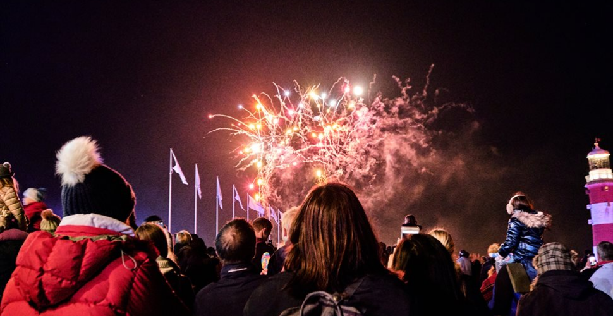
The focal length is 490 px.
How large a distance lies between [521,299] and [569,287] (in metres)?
0.52

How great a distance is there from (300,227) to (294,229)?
36 millimetres

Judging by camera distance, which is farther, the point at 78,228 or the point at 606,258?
the point at 606,258

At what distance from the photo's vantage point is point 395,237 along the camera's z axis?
177ft

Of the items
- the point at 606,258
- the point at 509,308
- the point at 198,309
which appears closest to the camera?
the point at 198,309

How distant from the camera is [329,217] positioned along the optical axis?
2.73 meters

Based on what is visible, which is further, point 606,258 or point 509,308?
point 606,258

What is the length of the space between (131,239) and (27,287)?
61 centimetres

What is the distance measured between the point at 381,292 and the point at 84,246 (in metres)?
1.70

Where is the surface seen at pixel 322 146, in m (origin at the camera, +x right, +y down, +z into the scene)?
(0.84, -0.61, 25.50)

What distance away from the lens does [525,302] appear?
5.14 metres

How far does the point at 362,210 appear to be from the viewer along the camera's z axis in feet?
9.15

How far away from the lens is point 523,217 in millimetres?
7285

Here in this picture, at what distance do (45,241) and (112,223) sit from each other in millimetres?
377

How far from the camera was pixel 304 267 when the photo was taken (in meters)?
2.71

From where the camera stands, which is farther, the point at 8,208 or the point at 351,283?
the point at 8,208

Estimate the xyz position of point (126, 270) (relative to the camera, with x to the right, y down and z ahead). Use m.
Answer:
(-1.04, 0.65, 2.82)

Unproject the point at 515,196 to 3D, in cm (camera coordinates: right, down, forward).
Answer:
(325, 59, 757)

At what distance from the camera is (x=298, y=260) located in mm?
2785

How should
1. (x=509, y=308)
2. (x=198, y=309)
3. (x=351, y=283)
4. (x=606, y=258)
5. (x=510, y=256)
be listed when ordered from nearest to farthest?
1. (x=351, y=283)
2. (x=198, y=309)
3. (x=509, y=308)
4. (x=510, y=256)
5. (x=606, y=258)

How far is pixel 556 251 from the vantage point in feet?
16.7

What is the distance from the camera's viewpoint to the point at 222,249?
194 inches

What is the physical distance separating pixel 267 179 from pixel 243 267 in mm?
25645
